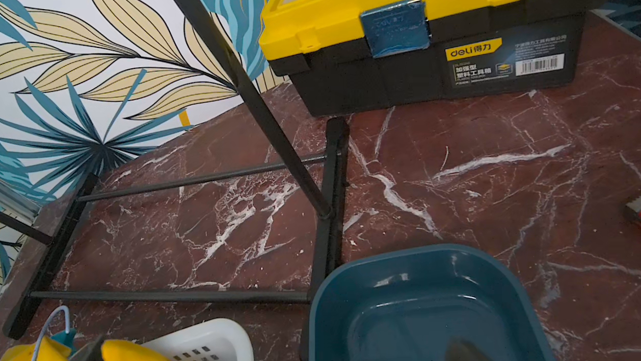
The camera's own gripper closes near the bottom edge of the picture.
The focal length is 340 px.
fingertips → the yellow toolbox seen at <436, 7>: 36.3cm
